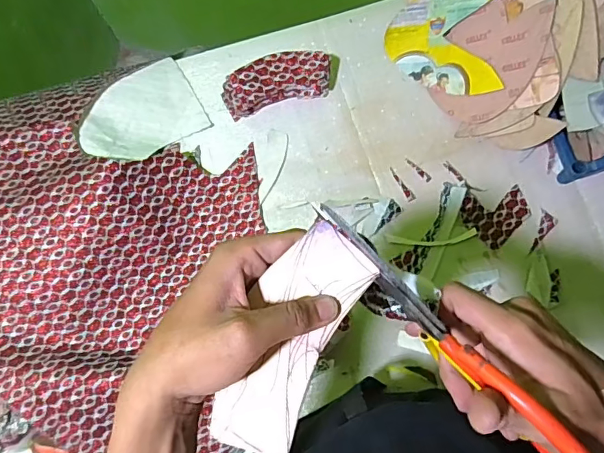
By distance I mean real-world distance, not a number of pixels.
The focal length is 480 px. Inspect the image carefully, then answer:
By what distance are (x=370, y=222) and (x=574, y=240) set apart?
275mm

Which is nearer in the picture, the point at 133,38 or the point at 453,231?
the point at 453,231

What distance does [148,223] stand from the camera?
0.64 metres

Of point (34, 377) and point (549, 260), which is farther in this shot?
point (549, 260)

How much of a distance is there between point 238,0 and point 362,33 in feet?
1.96

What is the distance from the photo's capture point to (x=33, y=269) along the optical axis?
596 mm

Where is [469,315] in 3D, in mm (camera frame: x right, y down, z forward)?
(102, 54, 294)

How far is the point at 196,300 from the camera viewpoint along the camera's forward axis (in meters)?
0.26

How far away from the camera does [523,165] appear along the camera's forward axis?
0.69 m

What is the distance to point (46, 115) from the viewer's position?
2.184 feet

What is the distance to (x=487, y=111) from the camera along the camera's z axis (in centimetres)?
66.7

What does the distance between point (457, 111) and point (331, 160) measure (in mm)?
193

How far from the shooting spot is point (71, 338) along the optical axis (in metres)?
0.60

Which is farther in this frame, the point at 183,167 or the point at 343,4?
the point at 343,4

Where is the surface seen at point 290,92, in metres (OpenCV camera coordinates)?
(-0.017, -0.195, 0.696)

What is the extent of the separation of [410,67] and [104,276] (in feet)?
1.73

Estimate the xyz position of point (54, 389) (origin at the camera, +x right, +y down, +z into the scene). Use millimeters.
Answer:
(-294, 193, 562)

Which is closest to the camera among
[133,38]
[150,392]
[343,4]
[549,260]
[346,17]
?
[150,392]

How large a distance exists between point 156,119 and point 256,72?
0.538 feet

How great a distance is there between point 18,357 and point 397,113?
603 mm

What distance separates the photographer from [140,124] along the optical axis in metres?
0.70

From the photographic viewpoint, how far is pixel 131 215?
2.070 ft

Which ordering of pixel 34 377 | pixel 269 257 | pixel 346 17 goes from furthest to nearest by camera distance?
pixel 346 17, pixel 34 377, pixel 269 257
